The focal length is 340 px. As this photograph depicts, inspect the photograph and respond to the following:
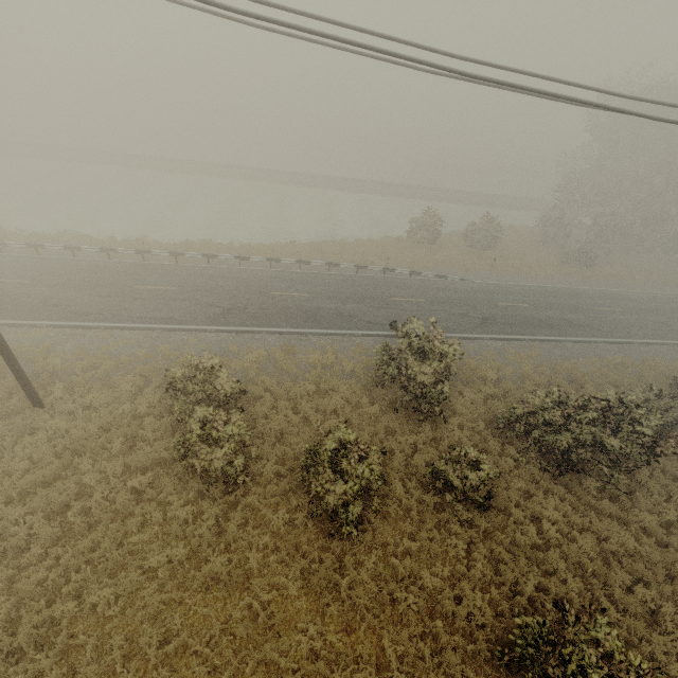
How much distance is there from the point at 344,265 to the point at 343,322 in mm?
6478

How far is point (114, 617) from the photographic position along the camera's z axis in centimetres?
780

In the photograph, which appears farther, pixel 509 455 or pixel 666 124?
pixel 666 124

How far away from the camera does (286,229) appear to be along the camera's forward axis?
32125mm

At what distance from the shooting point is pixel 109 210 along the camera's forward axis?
31109mm

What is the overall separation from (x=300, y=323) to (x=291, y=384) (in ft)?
15.5

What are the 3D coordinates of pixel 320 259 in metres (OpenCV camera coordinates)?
(-1.42, -6.12, 25.92)

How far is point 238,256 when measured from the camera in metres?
22.1

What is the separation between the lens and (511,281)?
87.6 ft

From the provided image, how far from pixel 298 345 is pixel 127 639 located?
37.5ft

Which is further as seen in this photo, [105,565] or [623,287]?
[623,287]

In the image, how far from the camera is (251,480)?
404 inches

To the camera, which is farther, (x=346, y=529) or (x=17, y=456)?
(x=17, y=456)

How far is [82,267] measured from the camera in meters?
20.0

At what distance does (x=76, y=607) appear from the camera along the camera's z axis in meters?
7.86

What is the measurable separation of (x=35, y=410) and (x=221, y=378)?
636cm

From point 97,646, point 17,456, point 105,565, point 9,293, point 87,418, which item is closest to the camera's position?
point 97,646

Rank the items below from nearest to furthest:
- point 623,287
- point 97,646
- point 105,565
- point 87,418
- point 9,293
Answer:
point 97,646 < point 105,565 < point 87,418 < point 9,293 < point 623,287

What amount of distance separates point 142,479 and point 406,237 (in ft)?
95.0

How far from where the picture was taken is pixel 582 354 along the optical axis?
1908 centimetres
